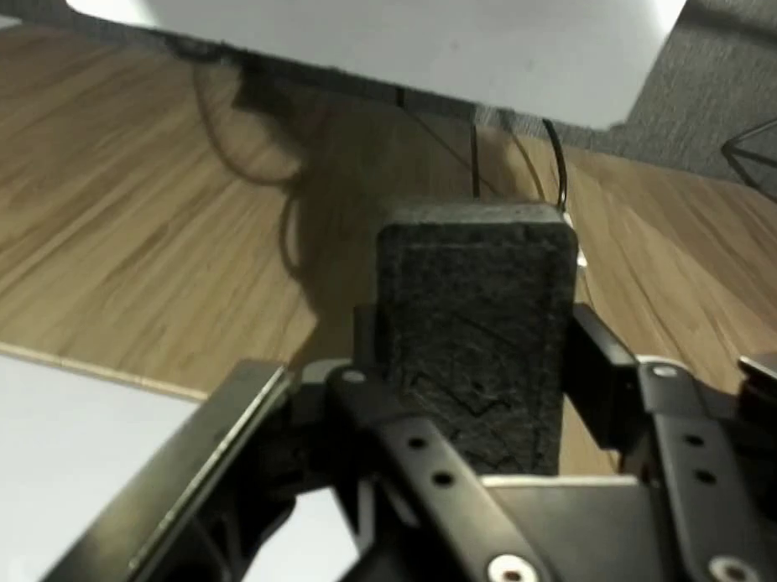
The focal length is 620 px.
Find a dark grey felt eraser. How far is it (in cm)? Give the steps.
Location: (478, 257)
Edges: (377, 338), (563, 338)
Apparent size = 563 - 377 = 186 px
Real size ~ 4.7 cm
Depth = focal length * real size / apparent size = 620 * 4.7 / 186 = 15.7 cm
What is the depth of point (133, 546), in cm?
8.0
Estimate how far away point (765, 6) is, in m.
1.07
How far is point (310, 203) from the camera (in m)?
0.78
